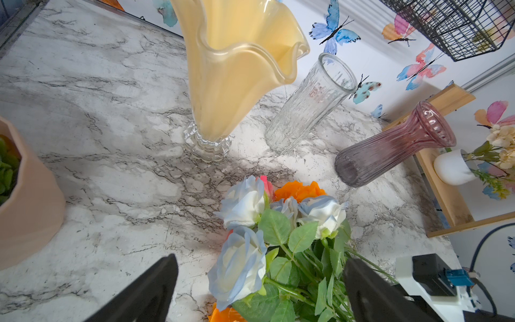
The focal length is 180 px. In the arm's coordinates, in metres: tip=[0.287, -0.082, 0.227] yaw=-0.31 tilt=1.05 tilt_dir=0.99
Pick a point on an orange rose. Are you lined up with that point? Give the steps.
Orange rose: pixel (292, 189)
Going straight down, the gripper lands at: (211, 271)
Gap right in the picture ≈ 0.130 m
Gap up in the picture ≈ 0.117 m
Picture right, in the arm's axes = (cos(yaw), sin(yaw)) = (cos(-0.31), sin(-0.31)) = (0.952, -0.305)
Picture up, in the arm's axes = (-sin(yaw), cos(yaw)) = (0.305, 0.952)
Move = gap right × picture right + gap up × picture up = 0.130 × (0.952, -0.305) + 0.117 × (0.305, 0.952) = (0.159, 0.072) m
New position = tip + move = (0.287, -0.082) + (0.159, 0.072) = (0.446, -0.010) m
Length of the move = √(0.159² + 0.072²) = 0.175 m
Lined up (within 0.02 m)? 0.175 ≥ 0.02, so no
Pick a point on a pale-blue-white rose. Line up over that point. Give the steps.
Pale-blue-white rose: pixel (236, 273)
Going straight down, the gripper lands at: (211, 271)
Gap right in the picture ≈ 0.021 m
Gap up in the picture ≈ -0.002 m
Picture right, in the arm's axes = (cos(yaw), sin(yaw)) = (cos(-0.31), sin(-0.31)) = (0.952, -0.305)
Picture up, in the arm's axes = (-sin(yaw), cos(yaw)) = (0.305, 0.952)
Move = gap right × picture right + gap up × picture up = 0.021 × (0.952, -0.305) + (-0.002) × (0.305, 0.952) = (0.019, -0.008) m
New position = tip + move = (0.287, -0.082) + (0.019, -0.008) = (0.306, -0.090) m
Length of the move = √(0.019² + (-0.008)²) = 0.021 m
Lined up before the move (within 0.02 m)? 0.021 ≥ 0.02, so no
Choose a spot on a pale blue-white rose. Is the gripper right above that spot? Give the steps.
Pale blue-white rose: pixel (320, 209)
Going straight down, the gripper lands at: (211, 271)
Gap right in the picture ≈ 0.118 m
Gap up in the picture ≈ 0.063 m
Picture right, in the arm's axes = (cos(yaw), sin(yaw)) = (cos(-0.31), sin(-0.31)) = (0.952, -0.305)
Picture up, in the arm's axes = (-sin(yaw), cos(yaw)) = (0.305, 0.952)
Move = gap right × picture right + gap up × picture up = 0.118 × (0.952, -0.305) + 0.063 × (0.305, 0.952) = (0.132, 0.024) m
New position = tip + move = (0.287, -0.082) + (0.132, 0.024) = (0.419, -0.058) m
Length of the move = √(0.132² + 0.024²) = 0.134 m
Lined up (within 0.02 m)? 0.134 ≥ 0.02, so no
